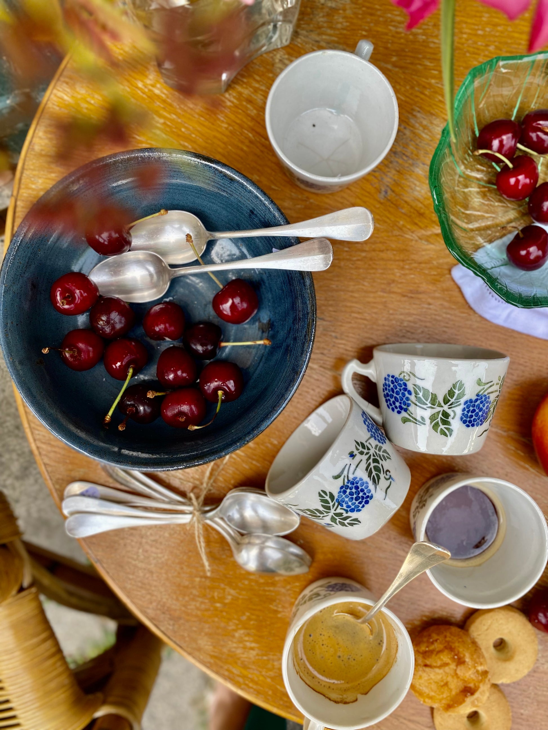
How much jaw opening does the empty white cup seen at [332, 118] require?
Approximately 7.4 cm
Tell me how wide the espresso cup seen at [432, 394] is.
Approximately 5.7 cm
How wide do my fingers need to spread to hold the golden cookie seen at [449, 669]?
Approximately 4.5 cm
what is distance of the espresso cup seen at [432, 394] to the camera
Approximately 37.1 cm
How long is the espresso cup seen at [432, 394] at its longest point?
Approximately 8.2 cm
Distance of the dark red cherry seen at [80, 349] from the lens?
Approximately 38.3 cm
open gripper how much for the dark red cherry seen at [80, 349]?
Approximately 2.2 cm
